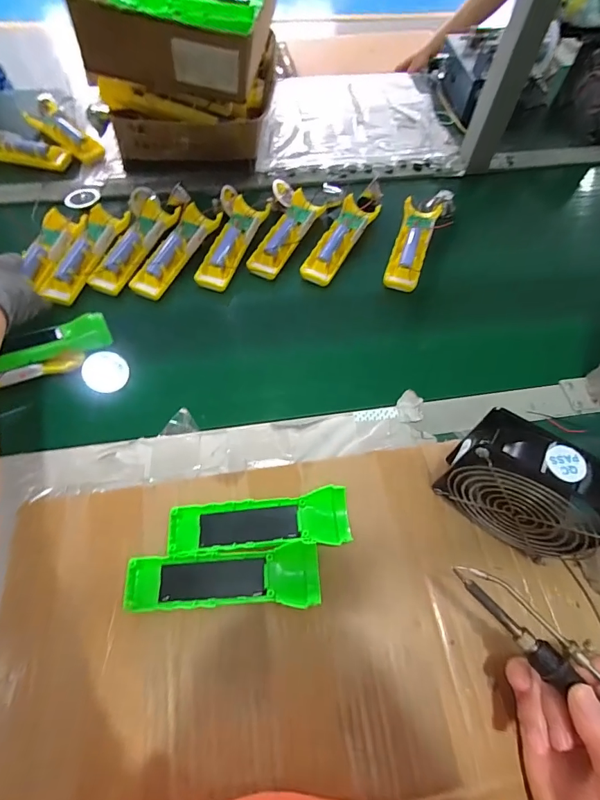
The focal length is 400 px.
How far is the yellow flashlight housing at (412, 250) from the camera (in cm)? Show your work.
Edges: (411, 196), (385, 287)
True span ≈ 13.2 cm
Span in the image = sqrt((411 - 385)^2 + (287 - 196)^2) = 95 px
Depth = focal length * true span / span in the image = 400 * 13.2 / 95 = 55.6 cm
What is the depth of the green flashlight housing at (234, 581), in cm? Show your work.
Edges: (125, 580), (320, 576)
True span ≈ 16.9 cm
Span in the image = sqrt((320 - 125)^2 + (580 - 576)^2) = 195 px
Depth = focal length * true span / span in the image = 400 * 16.9 / 195 = 34.7 cm
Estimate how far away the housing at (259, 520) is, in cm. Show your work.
Edges: (168, 525), (348, 515)
True span ≈ 16.6 cm
Span in the image = sqrt((348 - 168)^2 + (525 - 515)^2) = 180 px
Depth = focal length * true span / span in the image = 400 * 16.6 / 180 = 36.9 cm
